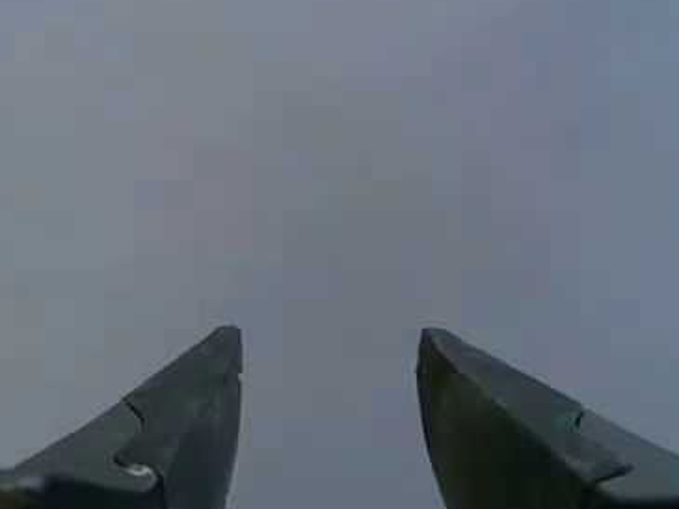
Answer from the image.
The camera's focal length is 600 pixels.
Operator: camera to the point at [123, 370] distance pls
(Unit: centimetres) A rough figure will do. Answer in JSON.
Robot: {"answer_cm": 21}
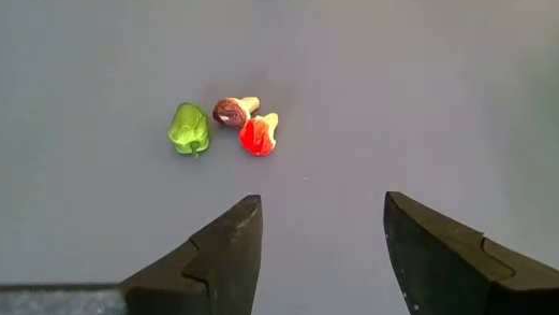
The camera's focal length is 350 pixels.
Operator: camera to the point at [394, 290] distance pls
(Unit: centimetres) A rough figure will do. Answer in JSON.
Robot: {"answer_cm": 20}
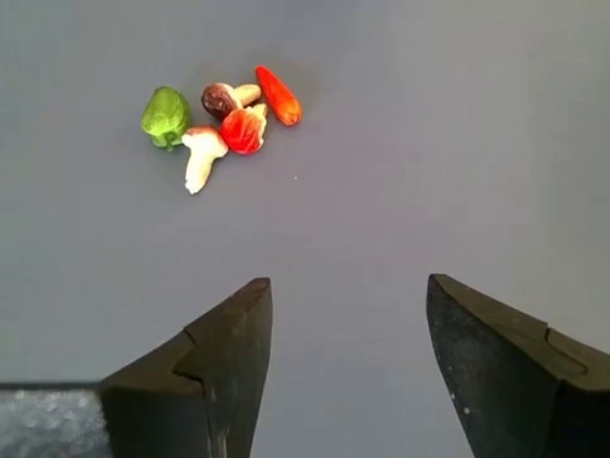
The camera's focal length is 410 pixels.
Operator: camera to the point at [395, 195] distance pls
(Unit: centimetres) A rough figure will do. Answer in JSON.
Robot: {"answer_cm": 23}
